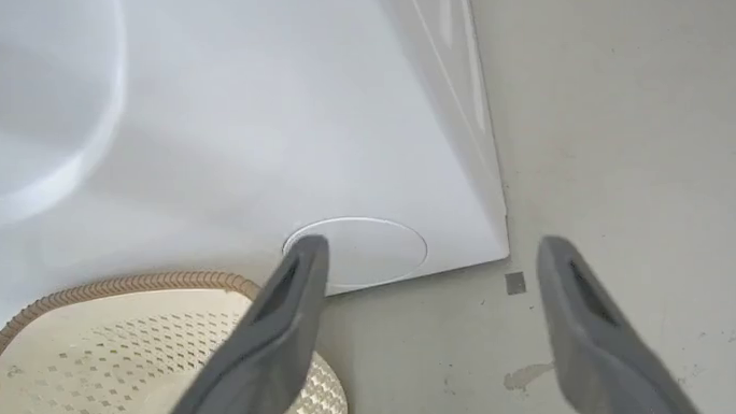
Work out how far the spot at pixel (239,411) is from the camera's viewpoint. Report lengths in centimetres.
About 7.1 centimetres.
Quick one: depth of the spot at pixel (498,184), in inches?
Looks like 17.9 inches.
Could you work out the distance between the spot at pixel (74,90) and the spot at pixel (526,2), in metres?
Close to 0.516 metres.
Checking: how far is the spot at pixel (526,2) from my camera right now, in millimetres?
633 millimetres from the camera.
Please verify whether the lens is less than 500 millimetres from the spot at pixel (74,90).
yes
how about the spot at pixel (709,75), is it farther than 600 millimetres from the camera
no
